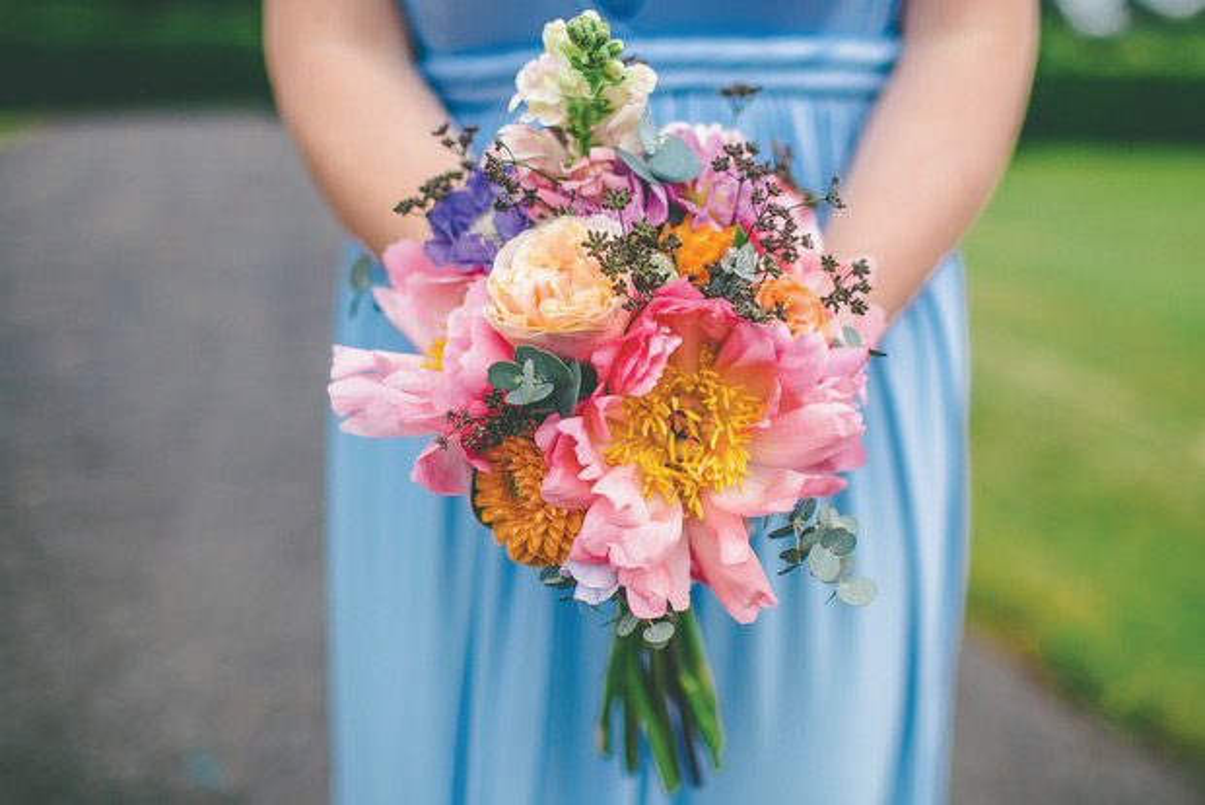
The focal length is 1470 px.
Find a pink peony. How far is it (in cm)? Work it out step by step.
Position in the image: (702, 448)
Edges: (597, 580), (803, 335)
Apparent size = √((803 − 597)² + (580 − 335)²) = 320 px
Physical size ≈ 14.7 cm
Depth = focal length × physical size ÷ apparent size = 1470 × 14.7 ÷ 320 = 67.5 cm
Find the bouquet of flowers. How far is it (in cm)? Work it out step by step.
Position in the image: (628, 368)
Edges: (547, 30), (716, 765)
Apparent size = √((716 − 547)² + (765 − 30)²) = 754 px
Physical size ≈ 35.1 cm
Depth = focal length × physical size ÷ apparent size = 1470 × 35.1 ÷ 754 = 68.4 cm
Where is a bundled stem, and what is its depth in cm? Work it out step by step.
Position in the image: (663, 700)
Edges: (665, 617), (677, 788)
Apparent size = √((677 − 665)² + (788 − 617)²) = 171 px
Physical size ≈ 9.3 cm
Depth = focal length × physical size ÷ apparent size = 1470 × 9.3 ÷ 171 = 79.9 cm
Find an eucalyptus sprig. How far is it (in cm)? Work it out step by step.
Position in the image: (825, 549)
Edges: (793, 510), (867, 603)
Apparent size = √((867 − 793)² + (603 − 510)²) = 119 px
Physical size ≈ 5.6 cm
Depth = focal length × physical size ÷ apparent size = 1470 × 5.6 ÷ 119 = 69.2 cm
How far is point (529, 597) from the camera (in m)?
0.867
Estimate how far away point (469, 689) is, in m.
0.897
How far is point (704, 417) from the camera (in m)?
0.684
